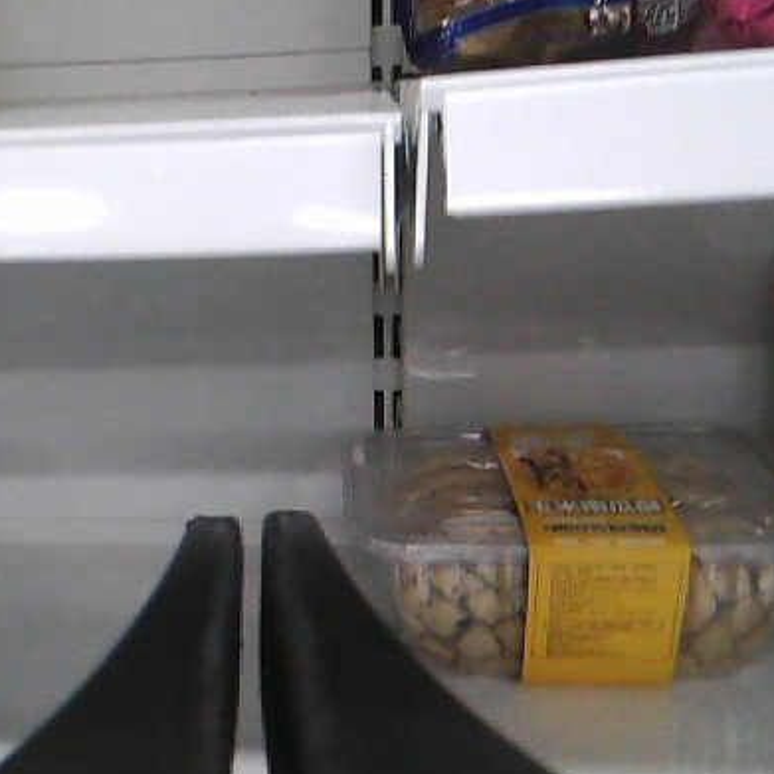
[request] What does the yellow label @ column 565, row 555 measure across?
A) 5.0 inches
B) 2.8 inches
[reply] B
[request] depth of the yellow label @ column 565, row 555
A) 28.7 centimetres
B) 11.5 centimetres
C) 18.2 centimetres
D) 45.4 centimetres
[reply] D
